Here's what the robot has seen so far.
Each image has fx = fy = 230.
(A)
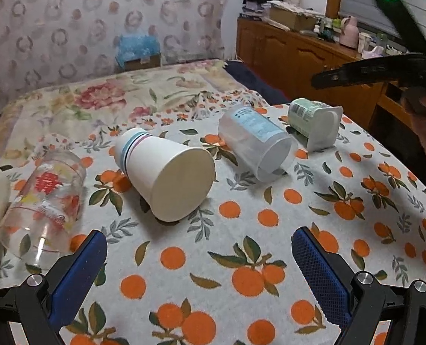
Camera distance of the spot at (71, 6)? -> about 47.5 inches
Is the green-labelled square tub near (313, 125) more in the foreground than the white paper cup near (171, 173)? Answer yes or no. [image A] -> no
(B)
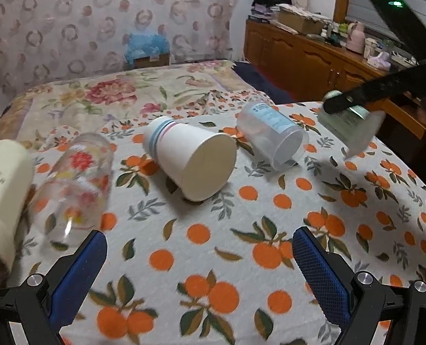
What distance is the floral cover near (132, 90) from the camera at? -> about 40.4 inches
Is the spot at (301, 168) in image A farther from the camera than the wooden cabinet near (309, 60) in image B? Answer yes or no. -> no
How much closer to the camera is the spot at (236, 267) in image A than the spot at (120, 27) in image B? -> 53.8 inches
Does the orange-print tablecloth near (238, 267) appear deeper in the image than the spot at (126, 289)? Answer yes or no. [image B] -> yes
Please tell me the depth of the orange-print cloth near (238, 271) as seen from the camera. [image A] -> about 7.0 inches
